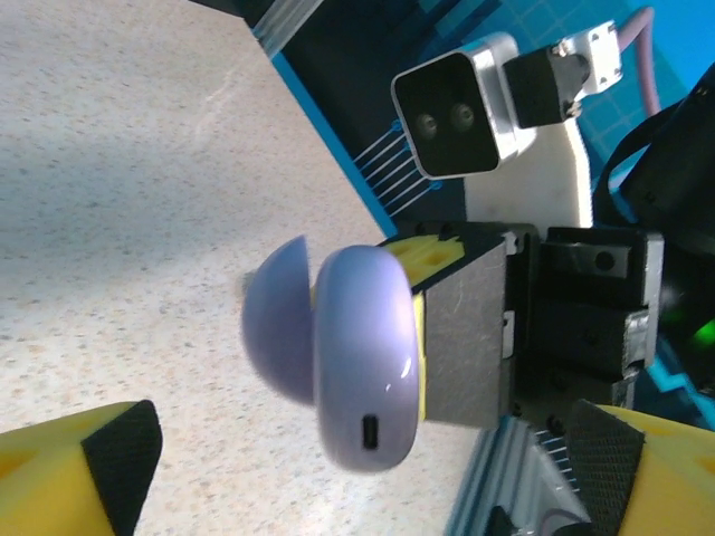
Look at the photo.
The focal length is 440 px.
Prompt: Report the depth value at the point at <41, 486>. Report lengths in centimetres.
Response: Roughly 6.3 centimetres from the viewpoint.

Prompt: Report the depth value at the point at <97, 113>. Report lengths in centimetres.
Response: Roughly 37.5 centimetres from the viewpoint.

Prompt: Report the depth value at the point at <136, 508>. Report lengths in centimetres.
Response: Roughly 8.7 centimetres from the viewpoint.

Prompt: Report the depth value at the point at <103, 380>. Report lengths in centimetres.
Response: Roughly 27.4 centimetres from the viewpoint.

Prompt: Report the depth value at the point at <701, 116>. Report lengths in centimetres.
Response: Roughly 15.8 centimetres from the viewpoint.

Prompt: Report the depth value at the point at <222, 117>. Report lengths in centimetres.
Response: Roughly 50.7 centimetres from the viewpoint.

